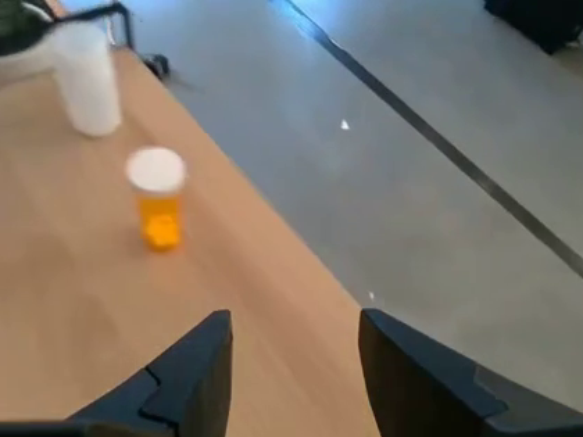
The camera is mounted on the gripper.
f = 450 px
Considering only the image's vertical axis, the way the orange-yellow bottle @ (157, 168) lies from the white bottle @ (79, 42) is down.
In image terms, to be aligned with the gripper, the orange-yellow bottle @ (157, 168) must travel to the right.
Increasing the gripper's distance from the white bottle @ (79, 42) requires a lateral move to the right.
